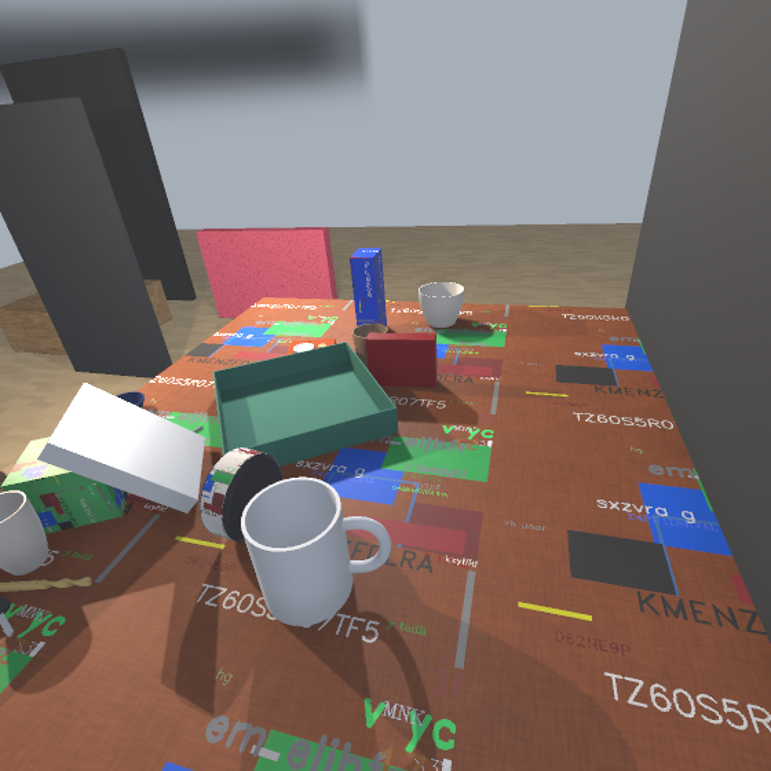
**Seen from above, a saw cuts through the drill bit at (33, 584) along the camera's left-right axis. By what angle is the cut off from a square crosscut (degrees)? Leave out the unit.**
89

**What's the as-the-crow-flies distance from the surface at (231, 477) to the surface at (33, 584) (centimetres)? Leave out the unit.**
20.6

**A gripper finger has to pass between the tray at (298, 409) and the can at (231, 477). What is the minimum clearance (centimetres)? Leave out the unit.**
3.9

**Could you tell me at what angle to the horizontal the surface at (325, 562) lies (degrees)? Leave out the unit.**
90

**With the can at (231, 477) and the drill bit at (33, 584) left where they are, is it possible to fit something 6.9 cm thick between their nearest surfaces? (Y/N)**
Y

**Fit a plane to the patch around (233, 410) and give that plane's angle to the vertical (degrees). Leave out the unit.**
90

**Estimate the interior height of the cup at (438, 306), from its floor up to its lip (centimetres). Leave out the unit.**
5.9

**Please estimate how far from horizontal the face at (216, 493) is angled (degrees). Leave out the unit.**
47

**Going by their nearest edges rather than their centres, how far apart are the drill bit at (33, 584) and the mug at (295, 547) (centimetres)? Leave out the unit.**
16.2

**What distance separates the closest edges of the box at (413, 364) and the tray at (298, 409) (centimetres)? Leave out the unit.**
0.6

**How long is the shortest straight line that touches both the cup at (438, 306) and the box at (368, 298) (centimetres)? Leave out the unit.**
6.2

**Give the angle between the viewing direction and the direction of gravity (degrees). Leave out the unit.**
59

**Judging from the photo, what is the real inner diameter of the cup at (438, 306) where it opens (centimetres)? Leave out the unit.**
8.0

